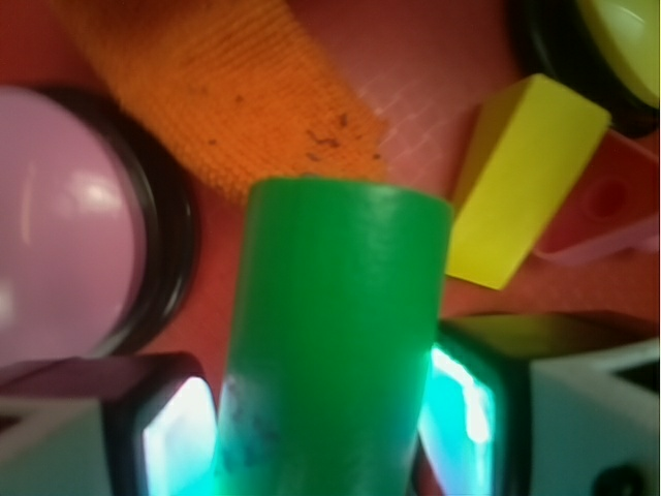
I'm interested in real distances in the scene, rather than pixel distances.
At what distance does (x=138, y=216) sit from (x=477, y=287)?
112 mm

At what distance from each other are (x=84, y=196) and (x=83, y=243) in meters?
0.011

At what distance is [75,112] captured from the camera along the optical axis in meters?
0.077

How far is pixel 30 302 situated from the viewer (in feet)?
0.249

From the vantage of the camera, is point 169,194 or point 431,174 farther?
point 431,174

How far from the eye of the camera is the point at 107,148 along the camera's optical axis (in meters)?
0.077

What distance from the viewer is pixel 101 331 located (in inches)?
3.15

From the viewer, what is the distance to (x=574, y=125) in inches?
3.68

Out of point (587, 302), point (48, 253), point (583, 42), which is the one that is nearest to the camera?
point (48, 253)

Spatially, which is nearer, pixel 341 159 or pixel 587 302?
pixel 341 159

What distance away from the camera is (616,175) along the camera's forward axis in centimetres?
9.6

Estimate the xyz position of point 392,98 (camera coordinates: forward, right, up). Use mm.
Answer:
(110, 26, 50)

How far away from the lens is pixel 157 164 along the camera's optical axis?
9.0cm

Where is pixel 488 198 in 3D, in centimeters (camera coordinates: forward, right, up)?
(10.5, 5.4, 1.7)

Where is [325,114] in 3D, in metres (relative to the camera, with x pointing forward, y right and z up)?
(0.103, 0.004, 0.042)

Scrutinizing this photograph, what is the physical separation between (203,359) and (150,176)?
0.207ft

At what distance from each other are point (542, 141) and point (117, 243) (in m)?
0.118

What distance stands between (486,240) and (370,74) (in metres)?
0.066

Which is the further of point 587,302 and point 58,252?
point 587,302

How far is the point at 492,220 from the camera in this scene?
0.108 m

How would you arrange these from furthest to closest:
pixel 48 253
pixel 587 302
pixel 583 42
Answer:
1. pixel 587 302
2. pixel 583 42
3. pixel 48 253

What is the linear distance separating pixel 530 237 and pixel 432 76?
62 millimetres

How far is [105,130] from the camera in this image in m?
0.079
